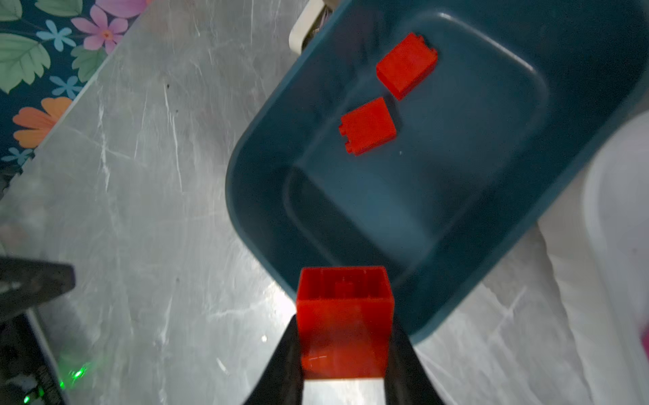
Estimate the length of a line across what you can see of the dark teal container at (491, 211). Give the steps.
Physical size ≈ 16.1 cm
Opposite edges: (324, 26), (541, 214)
Apparent size = √((541 - 324)² + (214 - 26)²) = 287 px
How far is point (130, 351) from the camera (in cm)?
23.7
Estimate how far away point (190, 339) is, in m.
0.224
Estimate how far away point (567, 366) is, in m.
0.161
